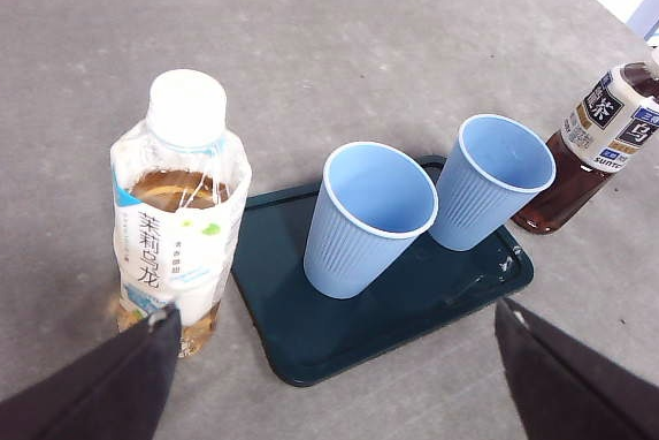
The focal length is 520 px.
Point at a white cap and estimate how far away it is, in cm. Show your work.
Location: (186, 112)
Endpoints: (184, 146), (188, 69)
Span in the image = √((188 − 184)² + (146 − 69)²) = 77 px
True span ≈ 3.4 cm
Depth = focal length × true span / span in the image = 520 × 3.4 / 77 = 23.0 cm
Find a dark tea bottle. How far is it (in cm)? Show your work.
Location: (634, 100)
Endpoints: (572, 110), (626, 162)
Span in the image = √((626 − 572)² + (162 − 110)²) = 75 px
True span ≈ 6.5 cm
Depth = focal length × true span / span in the image = 520 × 6.5 / 75 = 45.1 cm
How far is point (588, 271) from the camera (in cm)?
52.4
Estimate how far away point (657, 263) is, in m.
0.561
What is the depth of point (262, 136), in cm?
51.2
